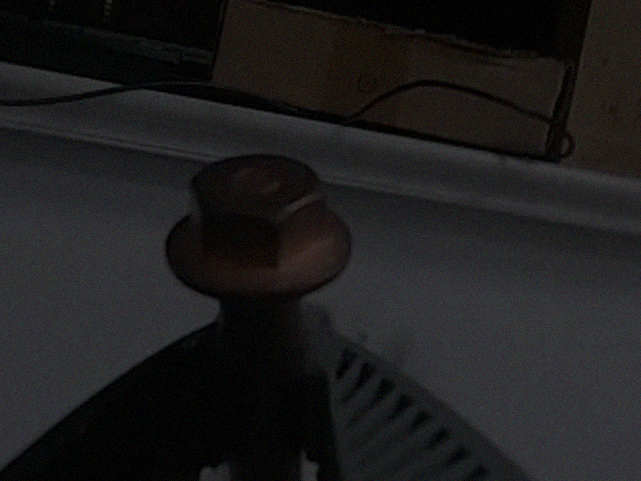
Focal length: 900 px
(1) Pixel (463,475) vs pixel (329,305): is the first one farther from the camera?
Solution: No
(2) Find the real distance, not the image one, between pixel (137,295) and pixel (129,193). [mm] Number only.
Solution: 53
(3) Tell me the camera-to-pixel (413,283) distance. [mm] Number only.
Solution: 504
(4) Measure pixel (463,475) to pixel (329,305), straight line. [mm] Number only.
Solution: 395
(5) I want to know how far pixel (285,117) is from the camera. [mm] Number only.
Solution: 447
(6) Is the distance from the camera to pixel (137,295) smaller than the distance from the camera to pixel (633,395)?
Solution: Yes
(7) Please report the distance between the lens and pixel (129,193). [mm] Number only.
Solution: 462
